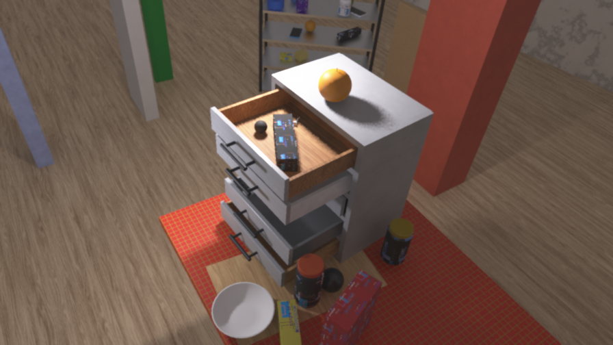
Quick one: depth of the point at x=232, y=272? No need to be exact. Around 125 cm.
Please verify whether the lens is less than 80 cm from the jar at x=308, y=280. Return a boolean. False
For this image, determine the depth of the bowl at x=243, y=310. No need to be exact. Around 116 cm.
quick check: the point at x=297, y=202 or the point at x=79, y=265 closer to cam? The point at x=297, y=202.
How far off is the point at x=330, y=182 from whoever took this picture? No need to be exact. Around 115 cm.
Which one's further back, the point at x=17, y=75 or the point at x=239, y=335? The point at x=17, y=75.
Camera-to-box at x=285, y=142 range? No need to be exact. Around 106 cm.
